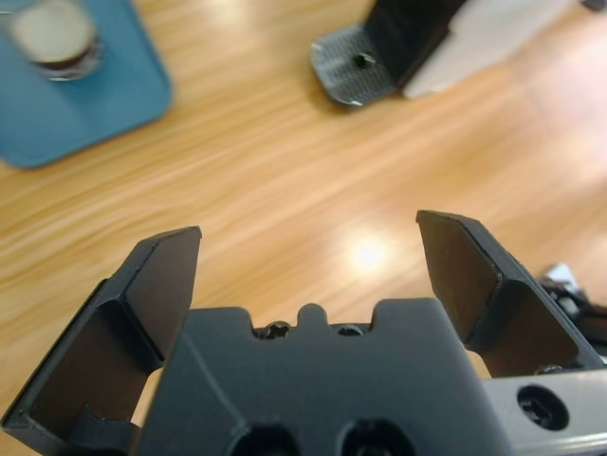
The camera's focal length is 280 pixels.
The distance from the camera to the spot at pixel x=520, y=369 is 0.075 m.
The z-distance from the camera to the spot at pixel x=382, y=35 is 0.289 m.
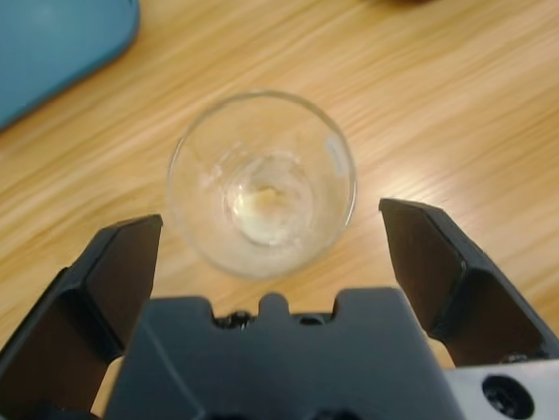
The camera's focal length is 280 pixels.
The distance from the camera to the spot at pixel x=111, y=197 is 0.193 m.
The z-distance from the camera to the spot at pixel x=510, y=137 is 0.186 m.
